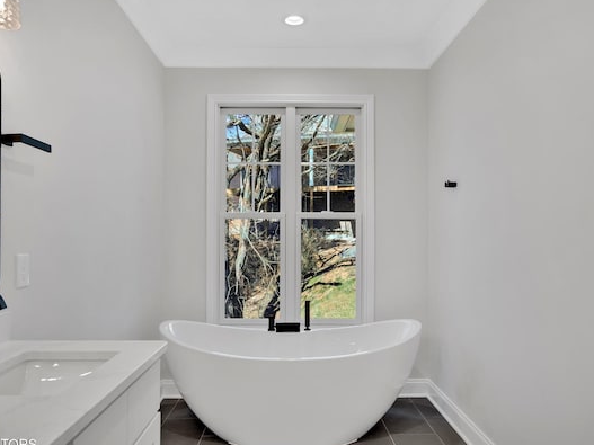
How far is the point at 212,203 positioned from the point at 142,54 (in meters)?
1.12

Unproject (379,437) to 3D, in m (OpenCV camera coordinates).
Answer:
(0.49, 1.28, 2.67)

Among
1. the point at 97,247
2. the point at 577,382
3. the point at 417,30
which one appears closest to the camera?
the point at 577,382

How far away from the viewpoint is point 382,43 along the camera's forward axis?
11.0ft

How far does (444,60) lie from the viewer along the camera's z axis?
3087mm

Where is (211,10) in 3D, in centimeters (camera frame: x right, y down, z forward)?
(-55, -135, 288)

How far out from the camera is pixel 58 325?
74.8 inches

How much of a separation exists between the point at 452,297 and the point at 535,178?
1.19 meters

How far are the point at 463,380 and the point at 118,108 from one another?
2562 mm

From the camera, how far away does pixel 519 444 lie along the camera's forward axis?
2.05 m

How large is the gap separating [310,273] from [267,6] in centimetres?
192

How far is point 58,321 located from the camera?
190cm

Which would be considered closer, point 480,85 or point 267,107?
point 480,85

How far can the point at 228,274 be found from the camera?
11.5ft

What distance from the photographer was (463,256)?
273 centimetres

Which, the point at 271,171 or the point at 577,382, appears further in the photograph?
the point at 271,171

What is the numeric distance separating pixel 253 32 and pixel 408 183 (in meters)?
1.58

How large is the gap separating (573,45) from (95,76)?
211 cm

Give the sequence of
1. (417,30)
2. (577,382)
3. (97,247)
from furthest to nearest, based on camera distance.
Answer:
(417,30) → (97,247) → (577,382)

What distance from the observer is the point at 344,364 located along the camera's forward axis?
2.42 meters

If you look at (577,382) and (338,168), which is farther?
(338,168)

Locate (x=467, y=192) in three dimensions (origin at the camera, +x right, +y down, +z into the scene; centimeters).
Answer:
(101, -18, 267)

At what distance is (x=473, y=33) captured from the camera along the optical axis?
2.62m
